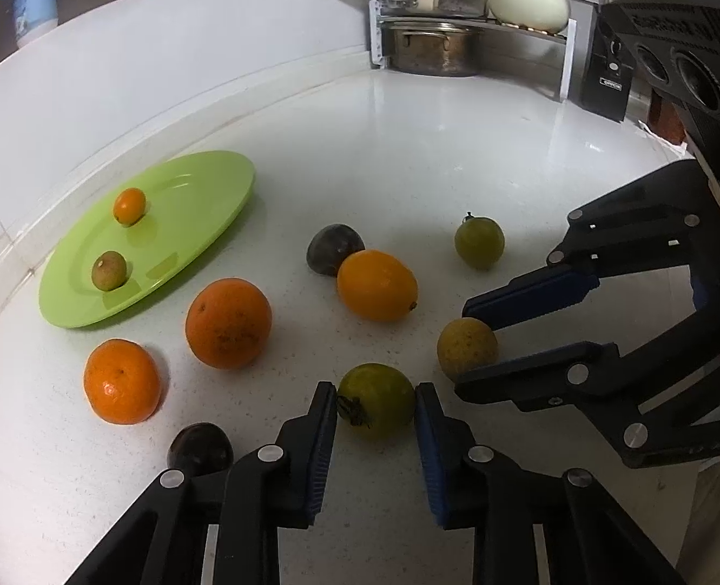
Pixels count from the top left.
Query: How far apart are the small brownish-green fruit at (109, 271) and the green plate at (206, 184) in real space, point to point?
Result: 120 millimeters
Query: Say how far pixel (491, 214) is from the white desk at (433, 157).
Result: 94 millimeters
Query: Estimate depth: the small orange fruit at (129, 206).
Result: 228 millimeters
Query: Taking depth into account, what's the distance between the yellow-orange citrus at (377, 285) and the green persimmon-like fruit at (376, 400)?
Result: 51 millimeters
